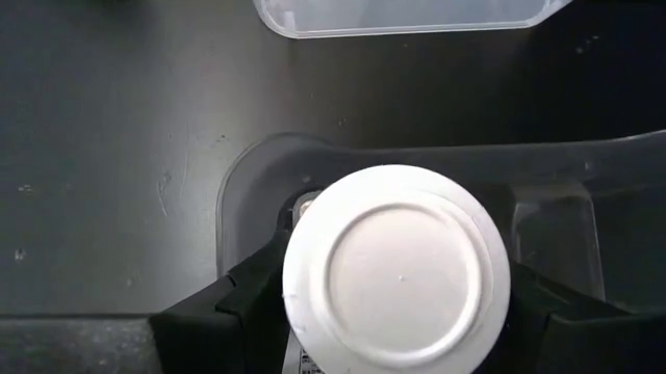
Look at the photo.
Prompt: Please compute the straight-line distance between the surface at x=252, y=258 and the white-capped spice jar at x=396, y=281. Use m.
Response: around 0.037 m

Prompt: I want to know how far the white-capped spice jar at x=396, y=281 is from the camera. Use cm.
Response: around 6.6 cm

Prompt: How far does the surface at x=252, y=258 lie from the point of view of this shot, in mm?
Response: around 83 mm

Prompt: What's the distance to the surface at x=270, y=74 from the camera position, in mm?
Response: around 194 mm

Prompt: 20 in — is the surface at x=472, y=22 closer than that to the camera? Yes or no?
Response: yes

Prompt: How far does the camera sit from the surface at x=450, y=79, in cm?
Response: around 20.3 cm

